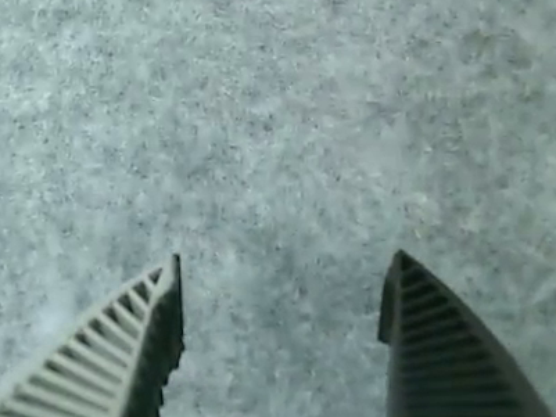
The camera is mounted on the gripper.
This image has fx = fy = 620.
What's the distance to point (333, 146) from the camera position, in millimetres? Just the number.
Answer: 181
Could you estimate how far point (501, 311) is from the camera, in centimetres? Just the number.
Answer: 17.1
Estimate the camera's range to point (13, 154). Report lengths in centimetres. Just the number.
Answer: 18.2
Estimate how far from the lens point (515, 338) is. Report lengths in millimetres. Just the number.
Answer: 169
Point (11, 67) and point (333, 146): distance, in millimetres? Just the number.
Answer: 102
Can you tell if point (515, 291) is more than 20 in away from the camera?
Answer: no
